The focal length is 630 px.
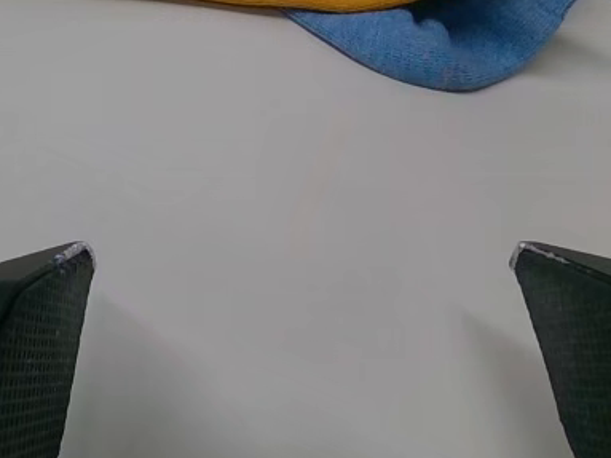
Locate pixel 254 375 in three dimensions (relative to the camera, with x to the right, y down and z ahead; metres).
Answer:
(-0.009, 0.026, 0.113)

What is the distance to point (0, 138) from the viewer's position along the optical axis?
0.450 ft

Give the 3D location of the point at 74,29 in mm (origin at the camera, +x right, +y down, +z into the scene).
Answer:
(-65, -56, 169)

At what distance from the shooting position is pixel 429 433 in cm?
11.3

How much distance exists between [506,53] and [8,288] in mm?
161

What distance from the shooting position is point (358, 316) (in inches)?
4.95

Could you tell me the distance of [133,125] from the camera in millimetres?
148

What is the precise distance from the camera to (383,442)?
0.362 feet

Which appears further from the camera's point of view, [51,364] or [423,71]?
[423,71]

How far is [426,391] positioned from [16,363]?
0.244 feet

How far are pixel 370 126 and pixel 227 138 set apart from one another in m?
0.038

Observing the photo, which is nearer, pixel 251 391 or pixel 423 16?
pixel 251 391

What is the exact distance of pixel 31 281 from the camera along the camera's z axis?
7.6 centimetres

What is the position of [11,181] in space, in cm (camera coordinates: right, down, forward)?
(-6.3, -1.0, 13.0)

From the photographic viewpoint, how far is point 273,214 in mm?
138

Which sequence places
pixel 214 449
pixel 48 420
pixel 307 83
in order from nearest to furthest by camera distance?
pixel 48 420
pixel 214 449
pixel 307 83

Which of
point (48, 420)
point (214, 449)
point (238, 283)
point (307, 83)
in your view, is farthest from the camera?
point (307, 83)

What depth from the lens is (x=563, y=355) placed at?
0.094 metres

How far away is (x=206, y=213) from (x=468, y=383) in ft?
0.205

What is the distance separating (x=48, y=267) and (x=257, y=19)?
0.416 ft

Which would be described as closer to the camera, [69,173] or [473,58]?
[69,173]

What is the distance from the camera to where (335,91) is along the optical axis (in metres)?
0.172

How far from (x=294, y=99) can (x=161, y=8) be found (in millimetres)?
54
